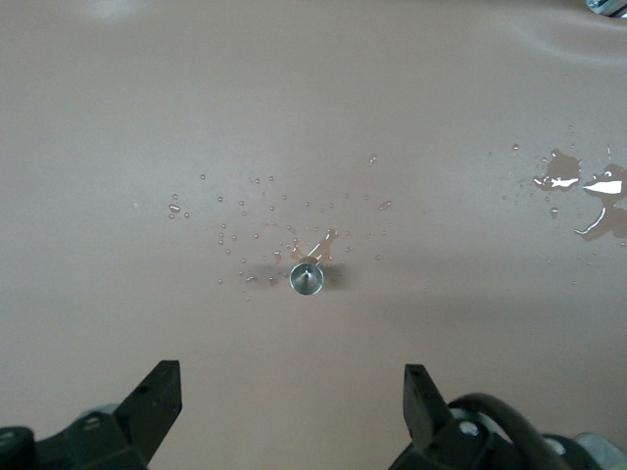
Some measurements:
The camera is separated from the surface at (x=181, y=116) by 64 centimeters.
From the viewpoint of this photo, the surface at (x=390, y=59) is 63 centimeters away.
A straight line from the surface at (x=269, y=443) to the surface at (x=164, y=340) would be 27 centimeters long.
